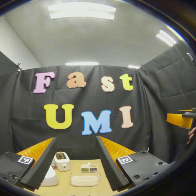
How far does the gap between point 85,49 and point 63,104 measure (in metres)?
2.523

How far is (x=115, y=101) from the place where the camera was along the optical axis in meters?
0.985

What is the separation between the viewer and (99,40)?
7.055 feet

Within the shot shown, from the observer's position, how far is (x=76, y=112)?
0.948 m

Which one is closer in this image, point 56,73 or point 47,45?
point 56,73

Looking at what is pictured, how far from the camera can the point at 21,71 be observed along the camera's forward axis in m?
1.004

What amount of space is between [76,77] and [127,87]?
2.180ft

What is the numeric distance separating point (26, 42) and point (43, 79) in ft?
8.264

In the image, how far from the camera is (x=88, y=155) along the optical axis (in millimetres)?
829

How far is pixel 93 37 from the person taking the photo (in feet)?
6.778

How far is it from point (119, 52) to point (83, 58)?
1360 millimetres

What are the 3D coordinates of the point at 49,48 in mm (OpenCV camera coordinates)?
(-1556, -2021, 2217)

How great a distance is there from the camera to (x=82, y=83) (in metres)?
1.052

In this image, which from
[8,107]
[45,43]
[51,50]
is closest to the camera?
[8,107]

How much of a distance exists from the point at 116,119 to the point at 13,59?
2920mm

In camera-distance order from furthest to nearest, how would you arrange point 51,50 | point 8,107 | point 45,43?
point 51,50
point 45,43
point 8,107

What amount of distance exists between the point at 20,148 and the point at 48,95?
3.453 feet

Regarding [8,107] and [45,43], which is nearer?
[8,107]

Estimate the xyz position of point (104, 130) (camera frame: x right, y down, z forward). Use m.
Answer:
(0.091, 0.395, 0.895)

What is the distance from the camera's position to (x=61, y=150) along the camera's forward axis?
809 mm

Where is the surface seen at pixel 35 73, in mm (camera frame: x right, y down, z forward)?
(-956, -461, 1061)

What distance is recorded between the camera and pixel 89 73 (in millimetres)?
1094

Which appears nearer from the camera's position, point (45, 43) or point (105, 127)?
point (105, 127)
